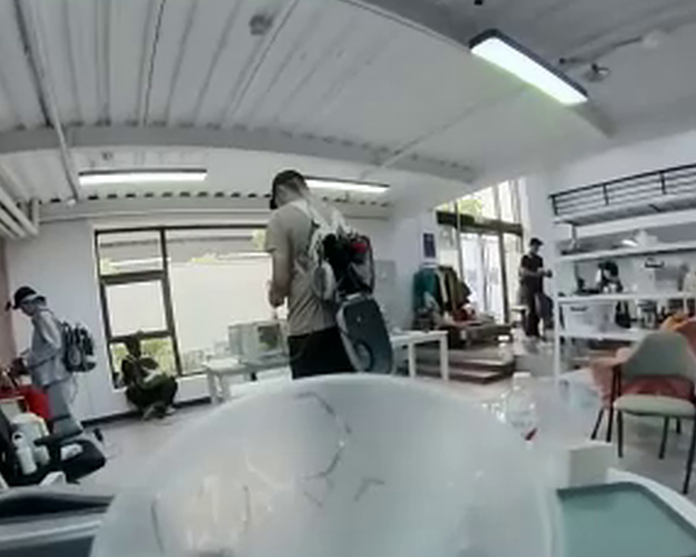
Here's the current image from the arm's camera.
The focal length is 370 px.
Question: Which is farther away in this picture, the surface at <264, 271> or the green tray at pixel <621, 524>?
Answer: the surface at <264, 271>

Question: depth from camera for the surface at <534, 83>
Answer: 2.41 meters

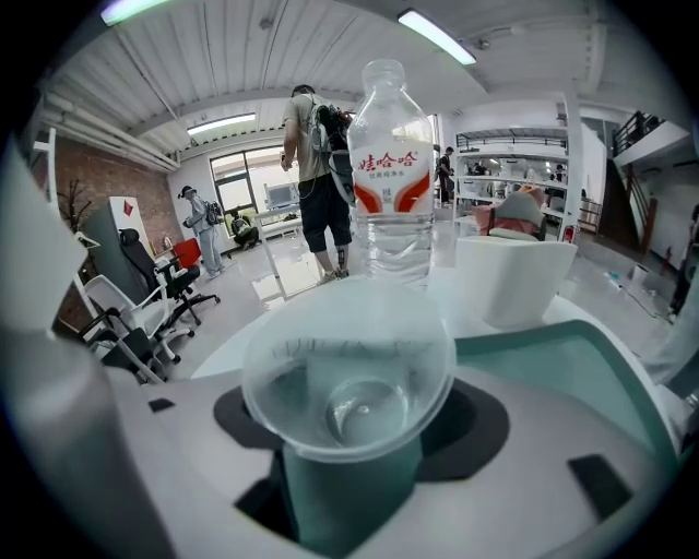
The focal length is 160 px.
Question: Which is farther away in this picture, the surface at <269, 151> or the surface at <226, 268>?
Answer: the surface at <269, 151>

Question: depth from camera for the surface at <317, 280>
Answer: 1.83 meters

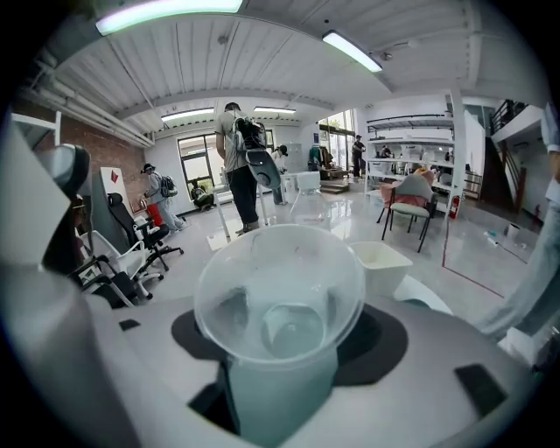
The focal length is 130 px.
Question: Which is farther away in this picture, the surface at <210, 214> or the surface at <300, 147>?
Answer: the surface at <300, 147>

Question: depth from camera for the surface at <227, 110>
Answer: 1.18 meters

